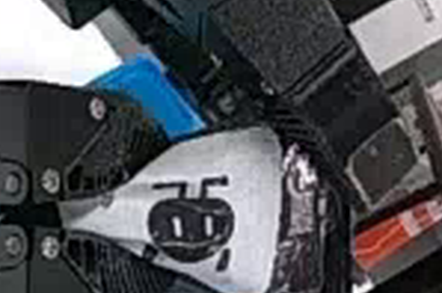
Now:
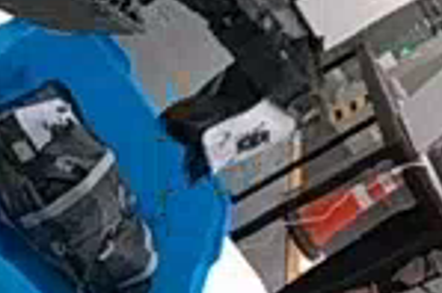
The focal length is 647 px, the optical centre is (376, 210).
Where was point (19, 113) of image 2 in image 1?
moved
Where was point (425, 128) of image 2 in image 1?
out of view
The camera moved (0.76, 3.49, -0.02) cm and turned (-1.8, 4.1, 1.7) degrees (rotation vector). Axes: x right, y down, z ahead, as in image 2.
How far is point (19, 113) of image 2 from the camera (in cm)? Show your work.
Match in image 1: it moved, so can't triangulate
Depth ≈ 44.3 cm
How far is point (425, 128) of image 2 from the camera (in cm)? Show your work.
Match in image 1: out of view, so can't triangulate
Depth ≈ 185.5 cm
